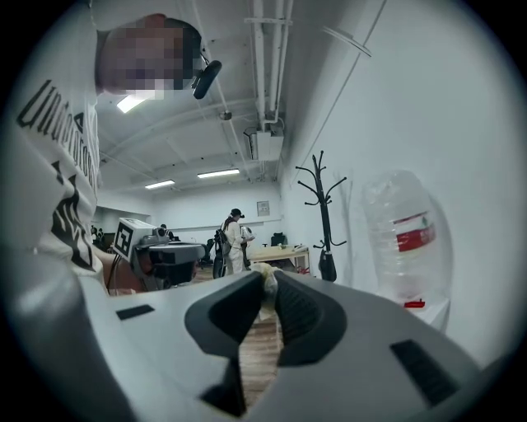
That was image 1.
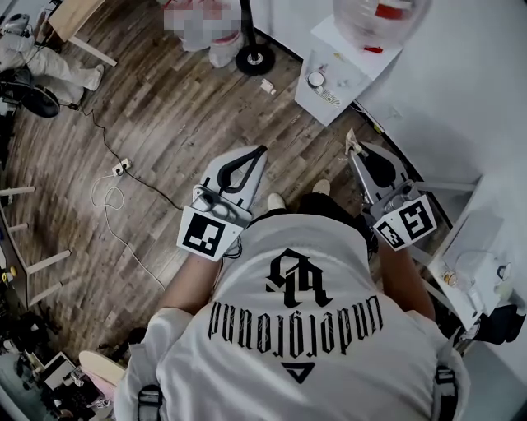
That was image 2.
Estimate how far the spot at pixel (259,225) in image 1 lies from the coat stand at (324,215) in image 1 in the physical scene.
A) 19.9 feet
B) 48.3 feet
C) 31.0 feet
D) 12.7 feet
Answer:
D
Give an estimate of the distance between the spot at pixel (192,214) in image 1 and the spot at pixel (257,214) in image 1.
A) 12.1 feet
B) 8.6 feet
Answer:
B
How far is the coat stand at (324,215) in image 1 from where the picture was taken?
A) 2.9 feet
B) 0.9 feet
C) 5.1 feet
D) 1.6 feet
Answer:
A
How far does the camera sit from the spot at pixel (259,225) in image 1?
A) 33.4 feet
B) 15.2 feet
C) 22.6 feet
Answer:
B
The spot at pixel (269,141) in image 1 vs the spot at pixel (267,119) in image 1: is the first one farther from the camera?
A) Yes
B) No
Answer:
A
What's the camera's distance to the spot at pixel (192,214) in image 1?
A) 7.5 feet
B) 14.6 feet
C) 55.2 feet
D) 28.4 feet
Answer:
B
